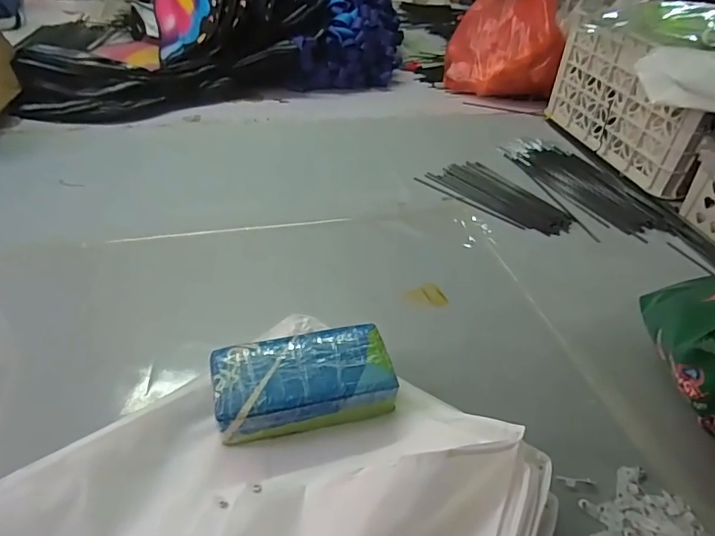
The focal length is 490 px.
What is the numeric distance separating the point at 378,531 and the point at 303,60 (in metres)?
1.169

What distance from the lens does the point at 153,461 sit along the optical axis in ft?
1.687

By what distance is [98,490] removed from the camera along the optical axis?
0.479 m

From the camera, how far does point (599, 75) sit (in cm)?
115.9

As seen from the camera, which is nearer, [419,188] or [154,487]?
[154,487]

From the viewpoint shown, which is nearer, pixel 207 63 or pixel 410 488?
pixel 410 488

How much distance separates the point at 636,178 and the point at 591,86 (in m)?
0.268

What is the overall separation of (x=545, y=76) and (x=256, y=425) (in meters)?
1.192

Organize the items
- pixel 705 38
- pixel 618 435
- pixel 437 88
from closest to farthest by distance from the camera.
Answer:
pixel 618 435 → pixel 705 38 → pixel 437 88

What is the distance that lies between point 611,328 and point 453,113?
77.0 centimetres

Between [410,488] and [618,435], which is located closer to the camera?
[410,488]

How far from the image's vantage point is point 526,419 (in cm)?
60.3

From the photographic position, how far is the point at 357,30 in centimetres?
131.6

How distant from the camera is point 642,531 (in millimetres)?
492

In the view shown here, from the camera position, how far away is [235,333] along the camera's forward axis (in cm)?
82.7

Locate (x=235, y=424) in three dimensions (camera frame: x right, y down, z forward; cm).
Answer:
(-12.6, 16.2, 51.1)

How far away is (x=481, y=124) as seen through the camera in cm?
125.9

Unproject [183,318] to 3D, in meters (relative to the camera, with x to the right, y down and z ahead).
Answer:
(-0.285, 0.083, 0.809)

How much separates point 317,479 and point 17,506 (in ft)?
0.900

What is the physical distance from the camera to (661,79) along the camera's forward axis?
884mm

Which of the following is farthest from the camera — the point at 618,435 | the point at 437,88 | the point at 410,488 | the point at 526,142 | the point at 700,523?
the point at 437,88

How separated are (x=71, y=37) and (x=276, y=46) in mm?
804

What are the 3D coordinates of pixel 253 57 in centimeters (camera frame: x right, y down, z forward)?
(-26.6, -54.0, 126.3)
